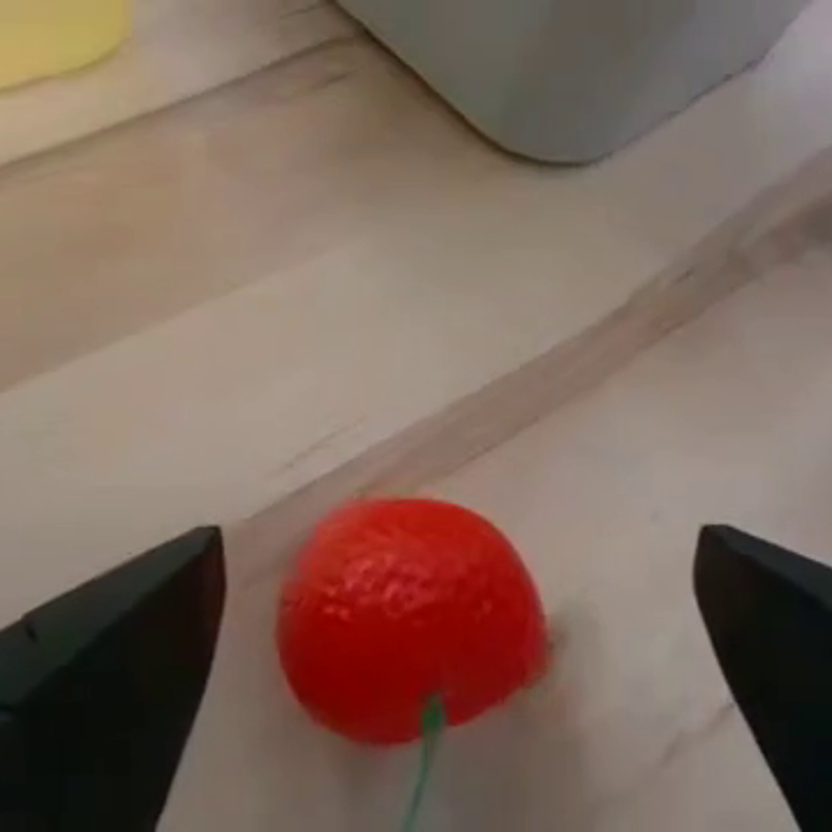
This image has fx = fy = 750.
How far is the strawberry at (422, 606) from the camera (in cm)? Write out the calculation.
True size ≈ 3.9 cm
Endpoints: (325, 727), (491, 522)
Size in pixels = sqrt((491 - 325)^2 + (727 - 522)^2) = 264 px
Depth = focal length * true size / size in pixels = 750 * 3.9 / 264 = 11.1 cm
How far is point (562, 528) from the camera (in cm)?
14.4
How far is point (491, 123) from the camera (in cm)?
18.0
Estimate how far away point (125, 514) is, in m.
0.130
